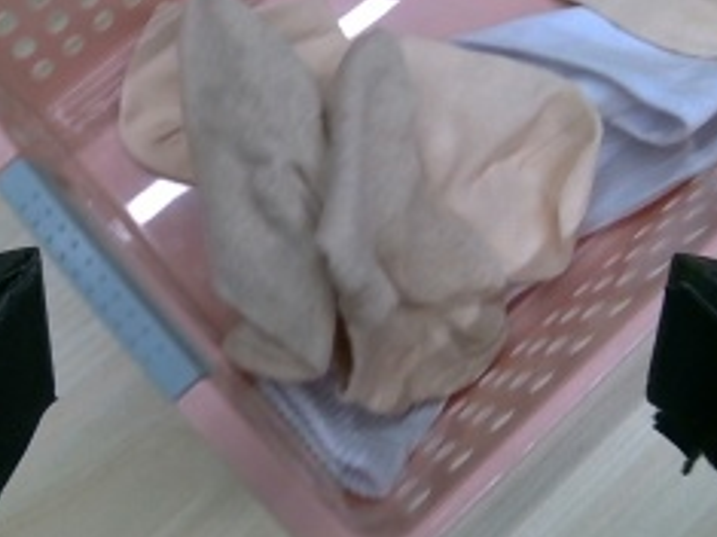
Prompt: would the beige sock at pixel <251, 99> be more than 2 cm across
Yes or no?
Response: Yes

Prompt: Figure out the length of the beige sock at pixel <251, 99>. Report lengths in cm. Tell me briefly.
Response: Around 12.1 cm, longest side.

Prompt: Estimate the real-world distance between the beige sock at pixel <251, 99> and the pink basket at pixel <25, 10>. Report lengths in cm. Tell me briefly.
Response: About 8.6 cm.

